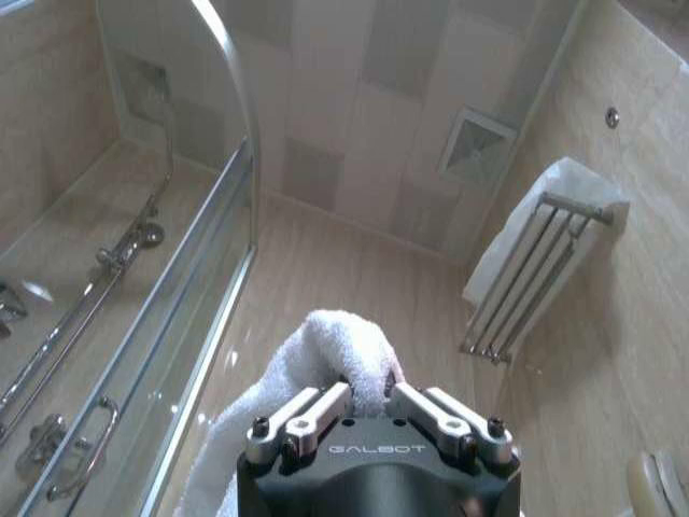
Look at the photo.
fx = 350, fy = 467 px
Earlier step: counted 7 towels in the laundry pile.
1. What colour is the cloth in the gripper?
White.
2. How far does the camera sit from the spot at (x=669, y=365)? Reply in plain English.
Looks like 0.698 metres.
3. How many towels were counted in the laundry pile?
7 towels.
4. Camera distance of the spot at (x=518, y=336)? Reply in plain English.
About 1.185 metres.
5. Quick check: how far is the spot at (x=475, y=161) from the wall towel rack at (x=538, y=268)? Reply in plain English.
Just about 0.685 metres.
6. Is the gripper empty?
No, it is holding a towel.
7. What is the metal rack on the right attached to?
The tiled wall.
